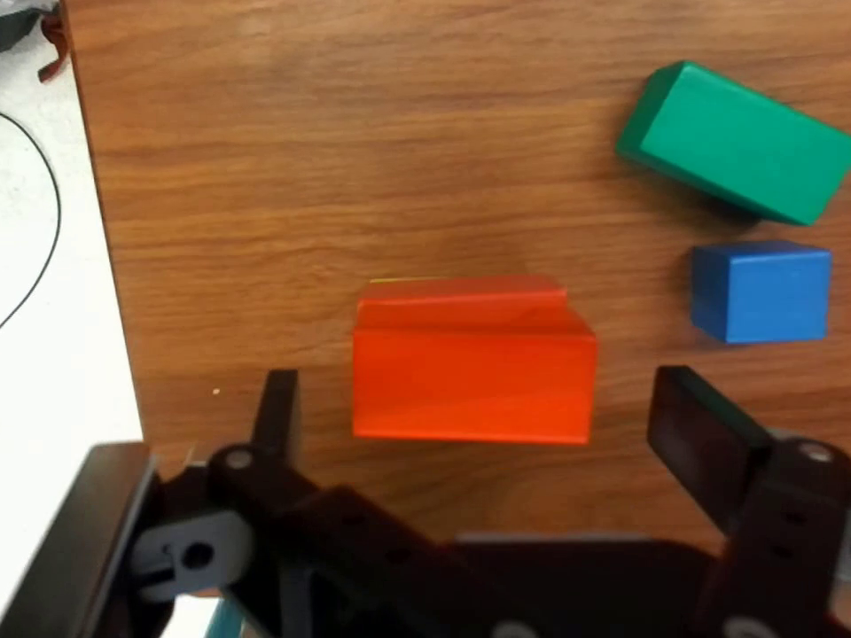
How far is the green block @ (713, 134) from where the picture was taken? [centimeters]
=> Approximately 20.0 cm
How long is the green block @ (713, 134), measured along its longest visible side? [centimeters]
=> Approximately 6.5 cm
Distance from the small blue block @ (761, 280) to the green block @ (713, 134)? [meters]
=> Approximately 0.049 m
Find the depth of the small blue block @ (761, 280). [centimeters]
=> Approximately 20.8 cm
